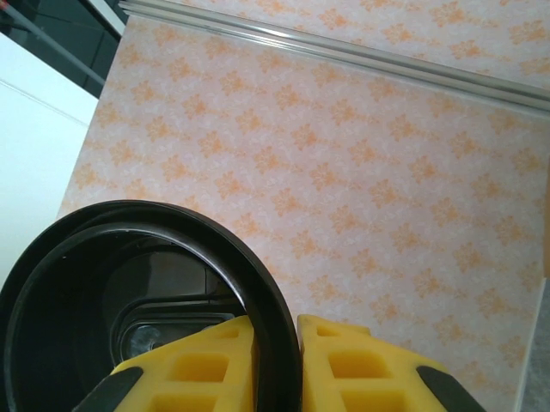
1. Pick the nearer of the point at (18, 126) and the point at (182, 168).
The point at (182, 168)
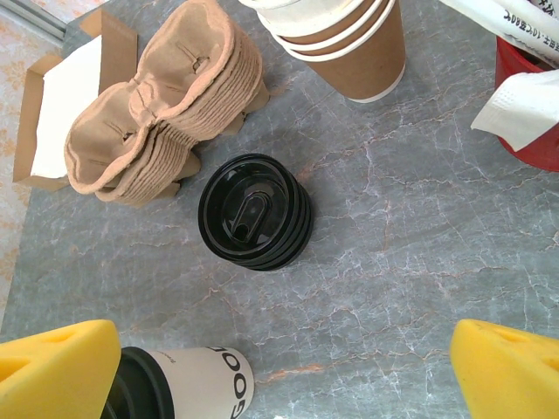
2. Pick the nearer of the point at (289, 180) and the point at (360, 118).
The point at (289, 180)
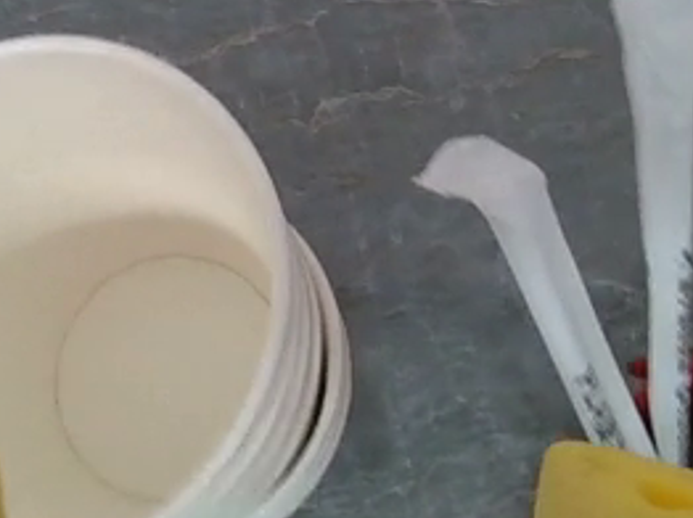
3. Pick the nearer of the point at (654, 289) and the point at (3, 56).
The point at (3, 56)
